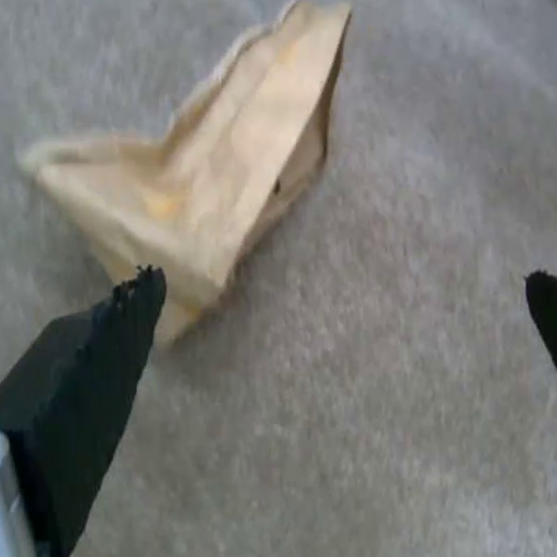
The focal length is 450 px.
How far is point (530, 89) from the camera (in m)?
0.429
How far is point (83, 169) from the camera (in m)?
0.161
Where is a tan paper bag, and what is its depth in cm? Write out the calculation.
Position in the image: (184, 201)
Edge pixels: (93, 250), (339, 58)
Span in pixels = √((339 − 93)² + (250 − 58)²) = 312 px
Actual span ≈ 12.9 cm
Distance = focal length × actual span ÷ span in pixels = 450 × 12.9 ÷ 312 = 18.6 cm
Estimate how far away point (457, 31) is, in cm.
40.2
